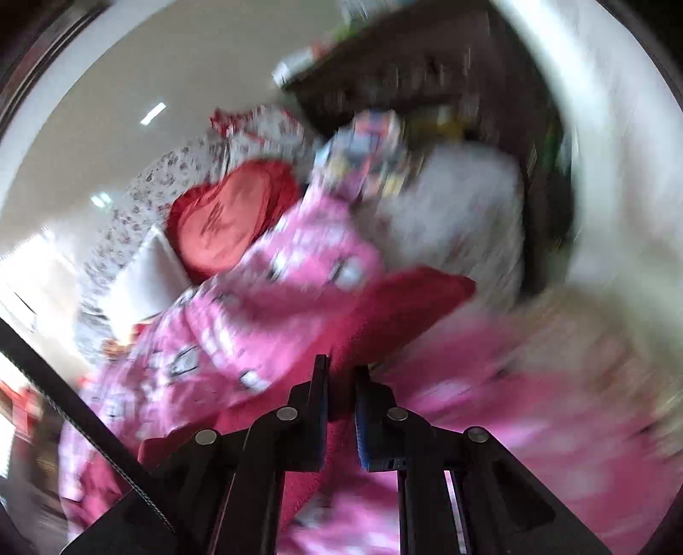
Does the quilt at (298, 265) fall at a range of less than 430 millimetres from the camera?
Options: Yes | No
Yes
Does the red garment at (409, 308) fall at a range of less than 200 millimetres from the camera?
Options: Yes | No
Yes
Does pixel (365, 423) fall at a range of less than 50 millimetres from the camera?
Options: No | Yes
No
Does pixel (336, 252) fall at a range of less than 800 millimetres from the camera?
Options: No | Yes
Yes
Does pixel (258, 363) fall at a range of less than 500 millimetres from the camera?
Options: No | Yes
Yes
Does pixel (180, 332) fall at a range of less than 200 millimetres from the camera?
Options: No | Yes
No
